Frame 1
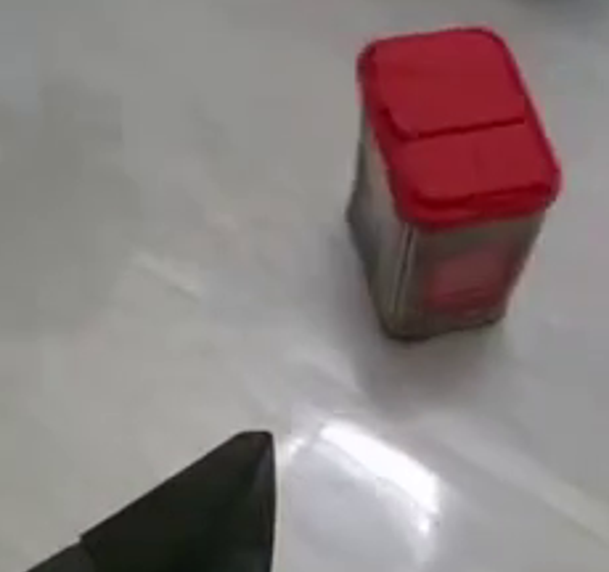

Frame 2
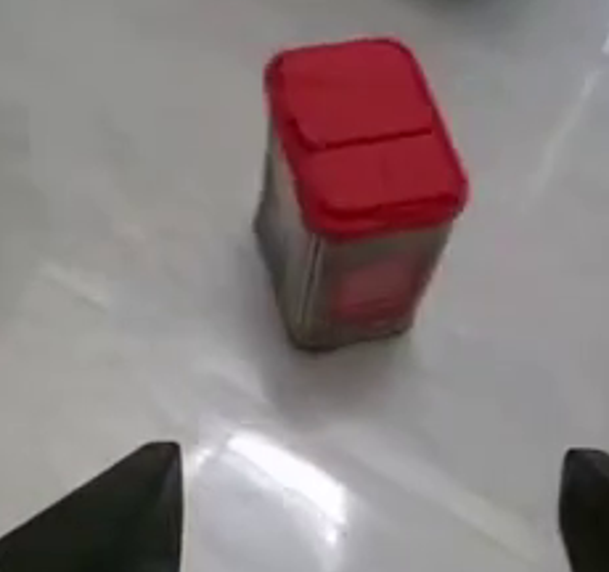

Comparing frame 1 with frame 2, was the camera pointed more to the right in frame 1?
no
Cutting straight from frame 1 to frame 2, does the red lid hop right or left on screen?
left
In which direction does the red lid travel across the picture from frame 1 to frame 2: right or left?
left
